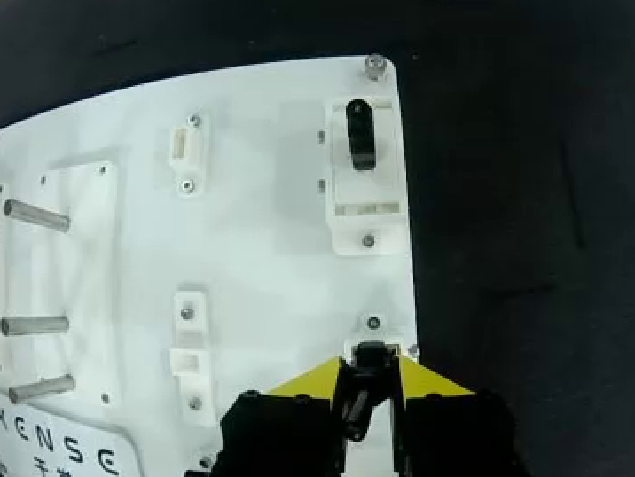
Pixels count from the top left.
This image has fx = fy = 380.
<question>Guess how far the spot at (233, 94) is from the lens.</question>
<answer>It's 168 mm away.</answer>
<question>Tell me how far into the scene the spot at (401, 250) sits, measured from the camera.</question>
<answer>Approximately 145 mm.</answer>
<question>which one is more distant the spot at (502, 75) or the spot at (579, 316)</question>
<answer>The spot at (502, 75) is the farther one.</answer>
